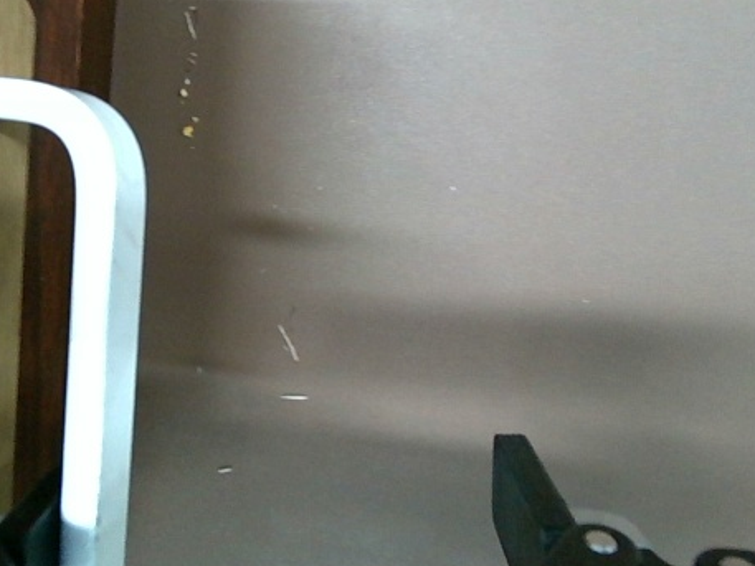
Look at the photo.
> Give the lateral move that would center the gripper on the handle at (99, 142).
1.3 in left
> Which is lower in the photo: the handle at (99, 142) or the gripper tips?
the gripper tips
